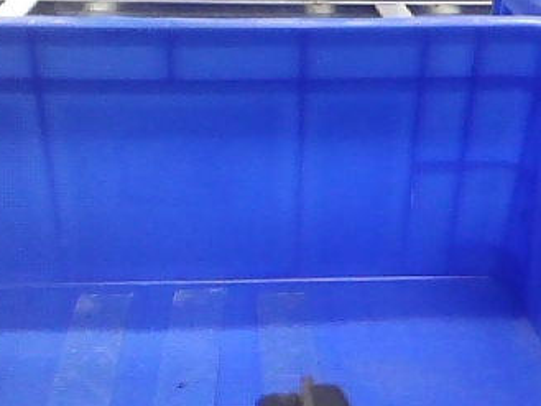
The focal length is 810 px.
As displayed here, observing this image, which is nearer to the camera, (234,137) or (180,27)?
(180,27)

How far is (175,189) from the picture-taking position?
18.15 inches

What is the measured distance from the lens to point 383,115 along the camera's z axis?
449mm

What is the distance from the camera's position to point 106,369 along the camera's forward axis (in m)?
0.422

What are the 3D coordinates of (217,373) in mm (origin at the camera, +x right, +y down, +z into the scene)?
(-27, 89, 419)

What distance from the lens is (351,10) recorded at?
111.3 cm

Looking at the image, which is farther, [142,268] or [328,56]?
[142,268]

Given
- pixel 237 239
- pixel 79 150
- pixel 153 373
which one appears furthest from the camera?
pixel 237 239

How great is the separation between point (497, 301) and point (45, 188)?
27.0cm

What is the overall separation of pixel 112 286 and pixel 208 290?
5.7 cm

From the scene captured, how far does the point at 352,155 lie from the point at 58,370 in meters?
0.197

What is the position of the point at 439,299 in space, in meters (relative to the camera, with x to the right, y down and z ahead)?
(0.101, 0.058, 0.480)

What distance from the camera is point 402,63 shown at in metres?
0.437

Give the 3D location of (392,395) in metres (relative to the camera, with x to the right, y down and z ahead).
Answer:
(0.061, 0.097, 0.404)

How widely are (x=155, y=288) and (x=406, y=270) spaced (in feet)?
0.504

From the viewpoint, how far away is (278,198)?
468 mm

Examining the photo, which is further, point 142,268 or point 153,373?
point 142,268

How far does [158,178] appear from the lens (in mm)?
457

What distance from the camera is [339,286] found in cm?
49.0

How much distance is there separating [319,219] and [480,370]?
4.94 inches

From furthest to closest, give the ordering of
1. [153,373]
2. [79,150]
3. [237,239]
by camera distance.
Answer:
[237,239] > [79,150] > [153,373]

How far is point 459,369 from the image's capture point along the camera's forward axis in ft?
1.385

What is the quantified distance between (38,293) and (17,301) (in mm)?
13
